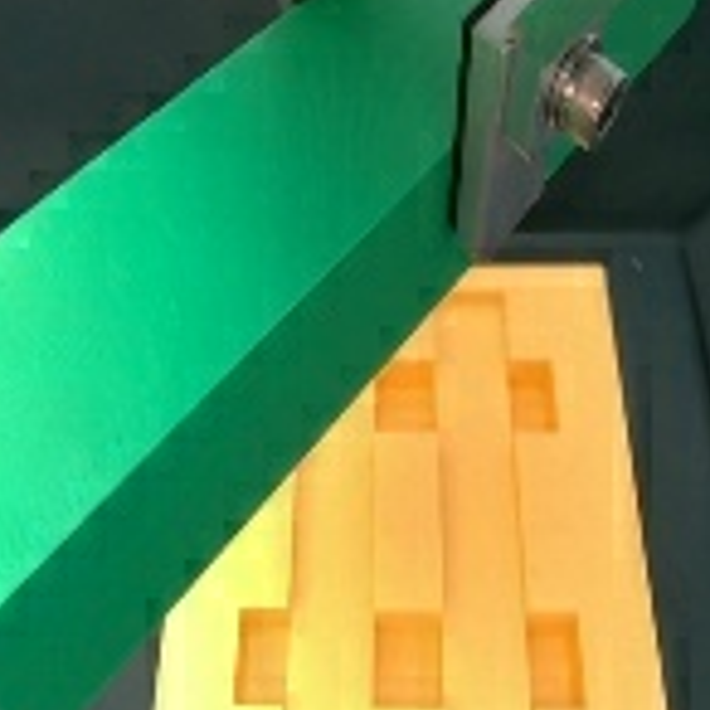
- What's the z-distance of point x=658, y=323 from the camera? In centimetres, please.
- approx. 48.1 centimetres
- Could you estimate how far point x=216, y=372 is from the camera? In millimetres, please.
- approx. 115 millimetres
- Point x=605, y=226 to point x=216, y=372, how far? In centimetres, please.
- approx. 43.7 centimetres
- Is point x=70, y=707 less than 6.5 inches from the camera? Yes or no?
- yes
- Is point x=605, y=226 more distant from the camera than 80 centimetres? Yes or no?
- no
